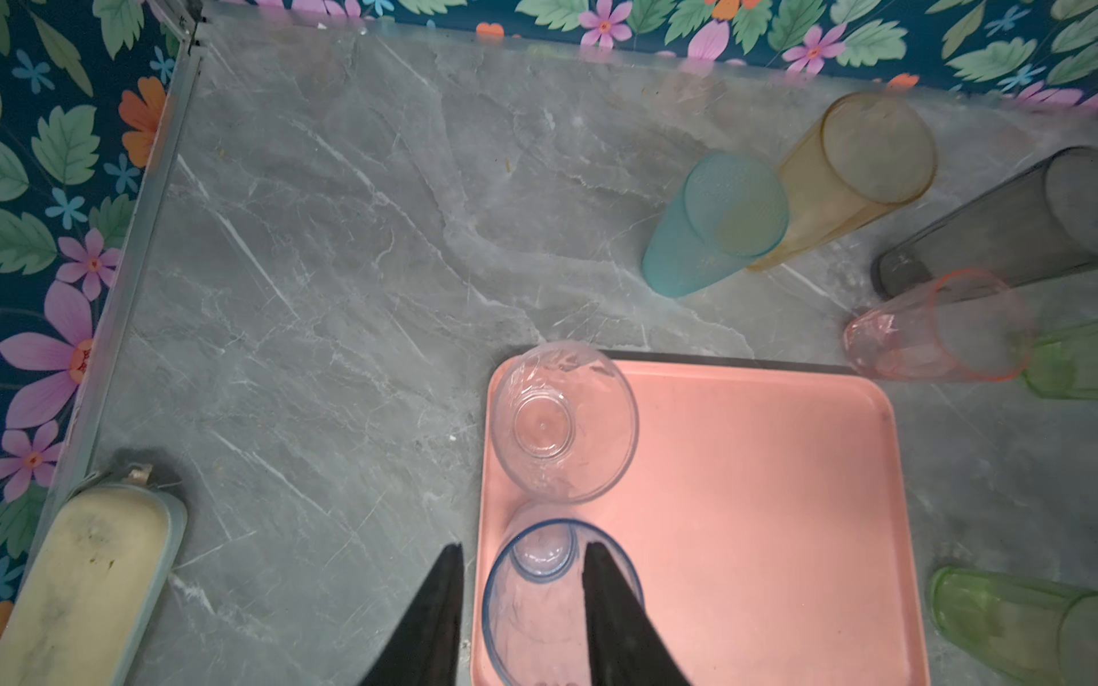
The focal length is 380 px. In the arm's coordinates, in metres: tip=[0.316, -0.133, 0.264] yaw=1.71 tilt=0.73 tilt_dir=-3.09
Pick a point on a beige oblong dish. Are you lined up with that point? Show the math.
Beige oblong dish: pixel (89, 570)
Where the gripper would land if lowered straight down: (509, 484)
Gap right in the picture ≈ -0.290 m
Gap up in the picture ≈ -0.048 m
Picture right, in the arm's axes = (cos(yaw), sin(yaw)) = (cos(1.71), sin(1.71)) = (-0.139, 0.990)
Picture up, in the arm's axes = (-sin(yaw), cos(yaw)) = (-0.990, -0.139)
Move = gap right × picture right + gap up × picture up = -0.290 × (-0.139, 0.990) + (-0.048) × (-0.990, -0.139) = (0.088, -0.280) m
New position = tip + move = (0.316, -0.133) + (0.088, -0.280) = (0.404, -0.413) m
Length of the move = √(0.088² + (-0.280)²) = 0.294 m
Lined up (within 0.02 m)? 0.294 ≥ 0.02, so no
